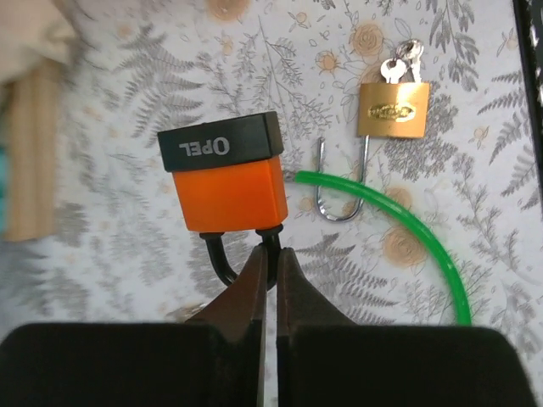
Q1. For the log: distance between the point at 125,305 and the point at 474,58, in m? Reply in plain English.
A1. roughly 0.442 m

Q2. Estimate how far from the lens the point at 489,92 is. Report lengths in m. Reply in plain English.
A2. Around 0.298 m.

Q3. Measure the straight-line distance from the point at 159,213 to the point at 492,325. Report lengths in m. Reply in plain English.
A3. It comes to 0.347 m.

Q4. Is distance camera to the point at 125,305 smaller than 0.2 m?
A4. nope

